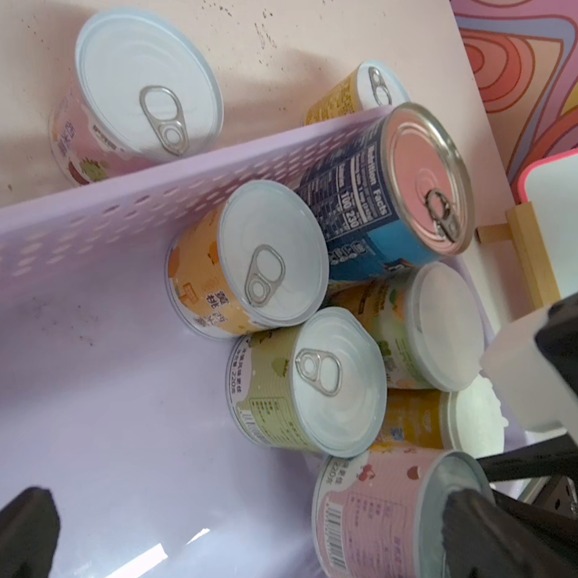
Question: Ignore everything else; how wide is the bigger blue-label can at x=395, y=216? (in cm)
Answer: 9.8

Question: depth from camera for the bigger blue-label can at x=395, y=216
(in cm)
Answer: 20.8

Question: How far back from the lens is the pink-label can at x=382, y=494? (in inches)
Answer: 7.9

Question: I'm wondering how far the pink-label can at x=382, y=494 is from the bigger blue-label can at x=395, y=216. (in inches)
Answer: 5.1

